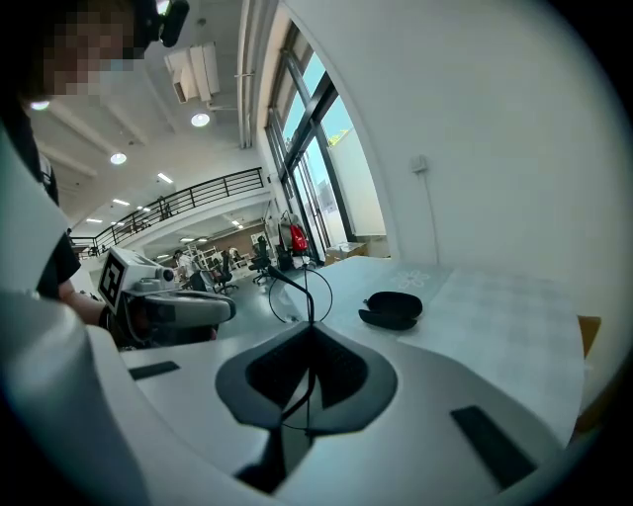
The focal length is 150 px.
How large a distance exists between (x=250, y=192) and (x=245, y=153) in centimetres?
145.1

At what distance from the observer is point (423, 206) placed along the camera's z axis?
772 mm

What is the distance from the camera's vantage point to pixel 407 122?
2.048ft

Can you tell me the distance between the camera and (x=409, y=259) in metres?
0.996

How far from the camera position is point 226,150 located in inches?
161.88

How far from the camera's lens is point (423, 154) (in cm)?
64.2

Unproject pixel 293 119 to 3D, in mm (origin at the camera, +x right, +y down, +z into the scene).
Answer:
(-469, -2824, 2622)

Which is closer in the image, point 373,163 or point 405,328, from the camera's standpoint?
point 405,328

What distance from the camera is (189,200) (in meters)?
3.926

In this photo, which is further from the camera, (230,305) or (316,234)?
(316,234)

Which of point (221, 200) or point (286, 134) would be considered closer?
point (286, 134)

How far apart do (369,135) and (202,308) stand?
1.305 metres

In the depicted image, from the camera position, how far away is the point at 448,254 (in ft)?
2.316

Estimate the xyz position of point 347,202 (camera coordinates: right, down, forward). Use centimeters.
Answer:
(46.0, -65.0, 200.5)

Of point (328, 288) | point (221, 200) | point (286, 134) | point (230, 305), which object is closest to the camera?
point (230, 305)

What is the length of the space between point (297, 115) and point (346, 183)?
83.07 inches

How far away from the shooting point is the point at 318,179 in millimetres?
2400

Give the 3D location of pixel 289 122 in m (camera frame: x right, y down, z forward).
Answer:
(-0.594, -2.957, 2.833)

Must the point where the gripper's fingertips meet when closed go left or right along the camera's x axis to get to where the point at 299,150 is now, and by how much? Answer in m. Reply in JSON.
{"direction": "left", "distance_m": 0.293}

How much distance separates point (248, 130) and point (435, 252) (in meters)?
5.699

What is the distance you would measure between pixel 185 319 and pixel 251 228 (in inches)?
201.22

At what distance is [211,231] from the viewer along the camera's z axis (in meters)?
4.405

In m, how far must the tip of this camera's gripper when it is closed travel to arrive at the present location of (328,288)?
0.644

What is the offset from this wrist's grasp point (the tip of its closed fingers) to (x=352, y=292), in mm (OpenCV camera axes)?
(171, 137, 513)

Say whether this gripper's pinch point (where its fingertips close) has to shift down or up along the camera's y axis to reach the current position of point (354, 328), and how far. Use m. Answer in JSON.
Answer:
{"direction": "down", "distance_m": 0.185}

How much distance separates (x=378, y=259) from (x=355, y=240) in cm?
125.3

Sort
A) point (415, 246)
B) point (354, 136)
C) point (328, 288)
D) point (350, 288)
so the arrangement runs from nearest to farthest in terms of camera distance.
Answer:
point (350, 288) → point (328, 288) → point (415, 246) → point (354, 136)
